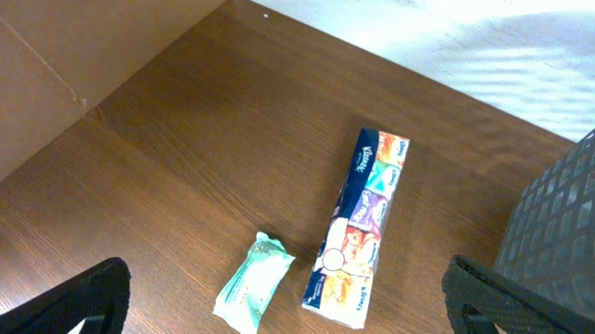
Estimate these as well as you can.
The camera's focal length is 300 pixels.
Along the tool axis, the long colourful tissue pack at 337,293 sits beyond the tool tip by 179 mm.
Before approaching the pale green wipes packet at 244,296, the arm must first move 66 mm left and 234 mm down.
The pale green wipes packet at 244,296 lies ahead of the gripper tips, along the gripper axis, by 193 mm.
The left/right gap between the gripper fingers and the long colourful tissue pack at 337,293 measures 46 mm right.
Relative to where the jaws point in the wrist view, the long colourful tissue pack at 337,293 is 213 mm down.
